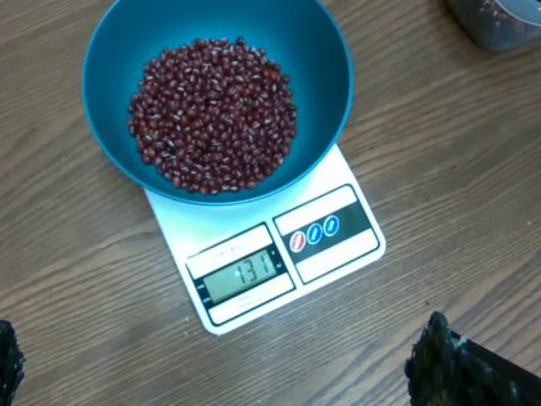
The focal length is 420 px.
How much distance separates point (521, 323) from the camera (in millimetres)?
347

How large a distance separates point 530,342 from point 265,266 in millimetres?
213

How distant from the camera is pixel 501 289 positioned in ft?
1.154

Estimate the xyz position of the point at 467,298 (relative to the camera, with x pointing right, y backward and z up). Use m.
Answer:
(0.153, -0.347, -0.075)

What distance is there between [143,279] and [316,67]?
20.7 centimetres

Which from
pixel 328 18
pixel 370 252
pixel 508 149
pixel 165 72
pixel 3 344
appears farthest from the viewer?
pixel 508 149

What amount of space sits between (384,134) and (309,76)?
3.90 inches

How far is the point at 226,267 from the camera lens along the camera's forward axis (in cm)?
31.4

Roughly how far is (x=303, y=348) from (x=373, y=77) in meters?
0.240

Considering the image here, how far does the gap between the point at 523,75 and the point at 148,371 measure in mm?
411

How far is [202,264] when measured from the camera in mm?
311

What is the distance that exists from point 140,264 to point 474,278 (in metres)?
0.267

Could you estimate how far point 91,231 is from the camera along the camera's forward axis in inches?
12.84

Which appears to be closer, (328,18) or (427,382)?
(427,382)

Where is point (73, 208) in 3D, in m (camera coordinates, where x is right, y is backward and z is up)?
(-0.162, -0.329, -0.005)

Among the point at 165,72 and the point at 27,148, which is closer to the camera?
the point at 165,72

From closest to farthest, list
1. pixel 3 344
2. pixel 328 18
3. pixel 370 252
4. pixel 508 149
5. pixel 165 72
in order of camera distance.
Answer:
pixel 3 344 < pixel 328 18 < pixel 165 72 < pixel 370 252 < pixel 508 149

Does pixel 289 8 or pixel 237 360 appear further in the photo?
pixel 237 360

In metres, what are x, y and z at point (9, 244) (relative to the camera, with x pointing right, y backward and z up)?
(-0.211, -0.316, -0.034)

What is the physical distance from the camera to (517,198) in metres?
0.371

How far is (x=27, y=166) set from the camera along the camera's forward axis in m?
0.332

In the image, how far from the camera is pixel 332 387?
0.321 m

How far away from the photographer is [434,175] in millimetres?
368
